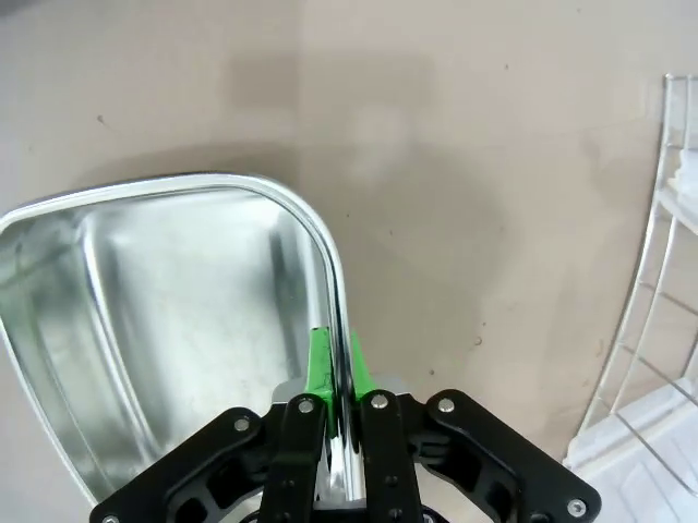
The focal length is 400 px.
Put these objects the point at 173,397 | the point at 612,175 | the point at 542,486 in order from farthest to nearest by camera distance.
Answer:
the point at 173,397 > the point at 612,175 > the point at 542,486

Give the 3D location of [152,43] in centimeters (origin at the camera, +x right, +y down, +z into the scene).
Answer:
(-7.8, -9.0, 12.7)

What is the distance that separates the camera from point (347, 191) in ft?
0.504

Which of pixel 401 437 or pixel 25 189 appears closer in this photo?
pixel 401 437

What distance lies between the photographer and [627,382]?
201 mm

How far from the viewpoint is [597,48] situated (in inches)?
5.34

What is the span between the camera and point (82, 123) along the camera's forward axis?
0.134m

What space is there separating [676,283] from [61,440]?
38.0cm

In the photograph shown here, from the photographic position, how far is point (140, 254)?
0.155 m

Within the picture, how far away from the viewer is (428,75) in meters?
0.140

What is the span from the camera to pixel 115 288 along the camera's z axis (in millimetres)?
159

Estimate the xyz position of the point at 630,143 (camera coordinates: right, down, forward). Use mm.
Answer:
(136, -61, 151)

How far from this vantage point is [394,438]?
0.296 feet

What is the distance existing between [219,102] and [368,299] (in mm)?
101

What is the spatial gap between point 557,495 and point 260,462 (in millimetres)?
73

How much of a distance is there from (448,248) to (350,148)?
0.191 ft

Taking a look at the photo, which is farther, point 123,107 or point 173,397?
point 173,397

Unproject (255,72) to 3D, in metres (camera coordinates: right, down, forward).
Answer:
(-0.035, -0.074, 0.135)

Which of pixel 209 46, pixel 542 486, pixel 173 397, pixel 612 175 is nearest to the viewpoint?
pixel 542 486

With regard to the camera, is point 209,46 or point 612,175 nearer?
point 209,46

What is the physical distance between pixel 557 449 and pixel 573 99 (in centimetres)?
20.8

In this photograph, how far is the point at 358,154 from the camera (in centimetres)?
14.9

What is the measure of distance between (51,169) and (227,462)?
0.484ft
